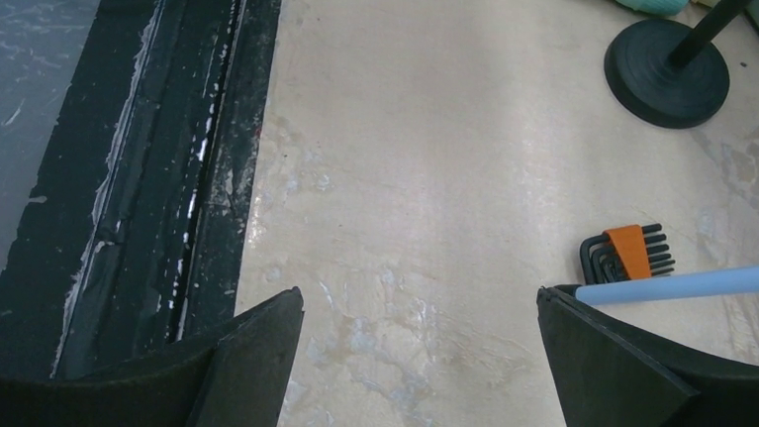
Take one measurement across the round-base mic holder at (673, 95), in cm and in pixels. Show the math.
True size ~ 10.6 cm
Opposite edges: (616, 37), (717, 111)
Apparent size = sqrt((717 - 616)**2 + (111 - 37)**2) = 125 px
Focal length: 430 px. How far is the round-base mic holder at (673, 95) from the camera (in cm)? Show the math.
Distance = focal length * true size / apparent size = 430 * 10.6 / 125 = 36.5 cm
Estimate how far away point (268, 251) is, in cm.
30.8
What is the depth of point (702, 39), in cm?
33.7
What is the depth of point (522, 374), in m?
0.291
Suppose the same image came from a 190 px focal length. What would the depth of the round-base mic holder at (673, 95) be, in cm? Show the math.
Distance = focal length * true size / apparent size = 190 * 10.6 / 125 = 16.1 cm
